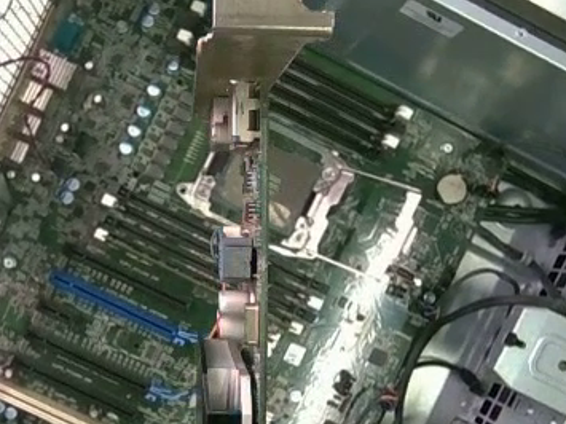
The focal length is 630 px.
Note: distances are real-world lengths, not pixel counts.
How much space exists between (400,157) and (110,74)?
0.198 metres

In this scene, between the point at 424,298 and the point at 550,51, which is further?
the point at 424,298

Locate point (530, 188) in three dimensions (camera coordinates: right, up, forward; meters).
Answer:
(0.170, 0.015, 0.464)

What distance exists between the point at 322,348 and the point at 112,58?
23.6 cm

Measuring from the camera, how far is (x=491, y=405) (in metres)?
0.434

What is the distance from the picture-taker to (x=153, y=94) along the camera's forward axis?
409 mm

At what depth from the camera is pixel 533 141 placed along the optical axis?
16.18 inches

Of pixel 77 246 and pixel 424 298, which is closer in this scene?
pixel 77 246

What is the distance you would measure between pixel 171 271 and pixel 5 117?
0.140m

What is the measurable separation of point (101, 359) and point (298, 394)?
0.134 metres

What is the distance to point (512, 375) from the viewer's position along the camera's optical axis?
36.0cm

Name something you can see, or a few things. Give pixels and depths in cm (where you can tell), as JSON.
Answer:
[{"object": "motherboard", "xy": [126, 252], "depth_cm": 40.2}, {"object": "gpu", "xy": [239, 300]}]

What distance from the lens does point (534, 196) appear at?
0.467m

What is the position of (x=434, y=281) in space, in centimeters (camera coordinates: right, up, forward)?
(10.1, -4.7, 43.6)

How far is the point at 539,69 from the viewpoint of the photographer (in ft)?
1.004

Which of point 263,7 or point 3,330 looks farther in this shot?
point 3,330

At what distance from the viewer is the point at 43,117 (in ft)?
1.275

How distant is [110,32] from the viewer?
408 millimetres
